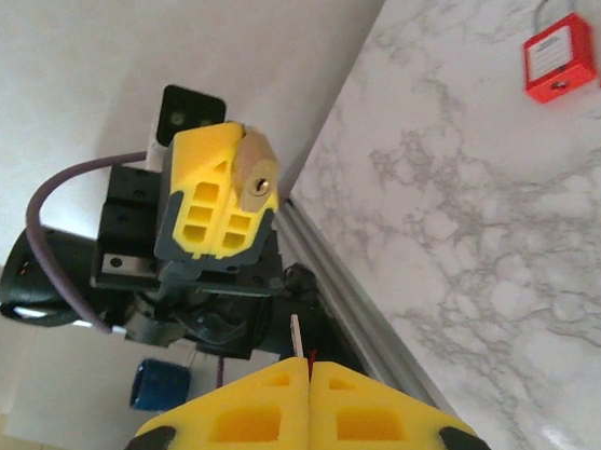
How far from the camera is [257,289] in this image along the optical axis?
0.778 feet

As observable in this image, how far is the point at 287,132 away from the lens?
2.274 feet

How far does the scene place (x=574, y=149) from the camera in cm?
26.5

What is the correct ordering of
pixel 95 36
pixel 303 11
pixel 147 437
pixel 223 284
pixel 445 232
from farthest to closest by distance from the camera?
pixel 303 11
pixel 95 36
pixel 445 232
pixel 223 284
pixel 147 437

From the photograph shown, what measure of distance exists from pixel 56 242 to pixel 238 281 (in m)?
0.132

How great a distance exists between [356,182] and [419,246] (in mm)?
147

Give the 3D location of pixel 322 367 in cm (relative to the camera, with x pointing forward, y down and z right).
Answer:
(8.6, 2.9, 0.4)

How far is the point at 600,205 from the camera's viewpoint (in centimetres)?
24.1

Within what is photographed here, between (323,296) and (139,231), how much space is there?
285 mm

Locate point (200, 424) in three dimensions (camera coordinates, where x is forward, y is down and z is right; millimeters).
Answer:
(66, 31, -16)

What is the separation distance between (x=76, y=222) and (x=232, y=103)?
0.307 m

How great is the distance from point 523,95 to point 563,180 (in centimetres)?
8.5

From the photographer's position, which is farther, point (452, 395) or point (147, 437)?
point (452, 395)

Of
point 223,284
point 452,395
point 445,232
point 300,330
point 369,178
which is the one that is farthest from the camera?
point 369,178

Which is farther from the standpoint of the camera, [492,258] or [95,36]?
[95,36]

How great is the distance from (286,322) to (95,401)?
1712 millimetres

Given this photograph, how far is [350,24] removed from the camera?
64.3 centimetres

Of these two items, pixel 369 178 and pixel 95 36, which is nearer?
pixel 369 178

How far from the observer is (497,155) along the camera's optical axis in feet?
1.046

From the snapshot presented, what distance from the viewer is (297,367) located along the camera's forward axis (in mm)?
86

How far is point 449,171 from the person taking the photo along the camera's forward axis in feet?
1.180

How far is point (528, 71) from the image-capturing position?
291 millimetres

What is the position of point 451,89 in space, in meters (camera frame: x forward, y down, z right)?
(0.391, -0.127, 0.141)
